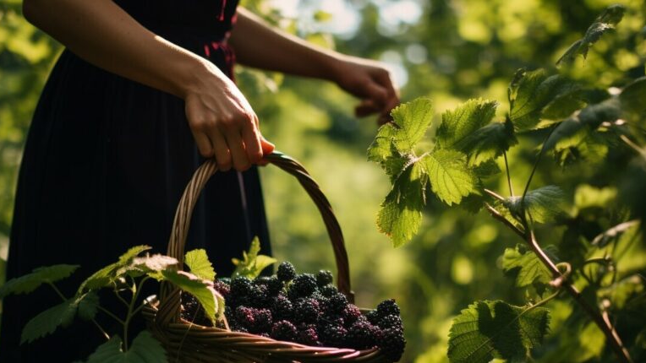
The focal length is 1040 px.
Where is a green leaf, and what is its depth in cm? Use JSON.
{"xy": [494, 333], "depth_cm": 105.0}
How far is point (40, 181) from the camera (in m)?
1.202
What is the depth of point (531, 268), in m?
1.095
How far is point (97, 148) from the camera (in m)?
1.189
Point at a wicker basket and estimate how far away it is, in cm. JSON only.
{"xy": [256, 360], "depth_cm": 95.9}
